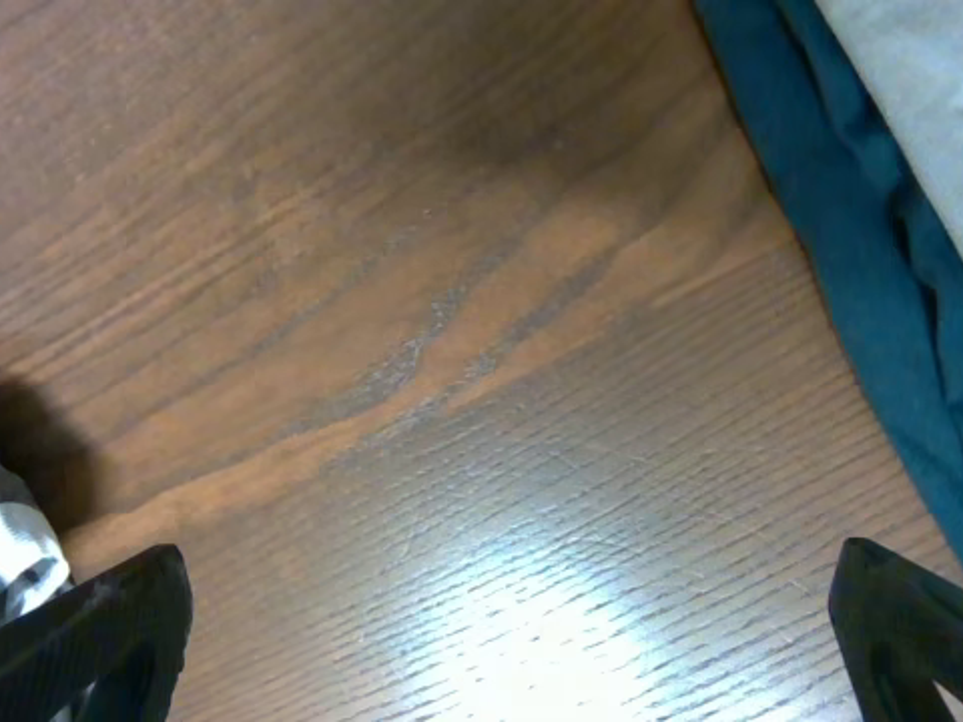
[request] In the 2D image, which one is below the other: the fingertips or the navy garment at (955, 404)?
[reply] the fingertips
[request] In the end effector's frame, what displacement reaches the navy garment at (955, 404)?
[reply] 133 millimeters to the right; 21 millimeters down; 98 millimeters forward
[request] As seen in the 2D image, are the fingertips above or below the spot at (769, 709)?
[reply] above
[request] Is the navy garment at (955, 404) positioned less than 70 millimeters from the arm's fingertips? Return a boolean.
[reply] false
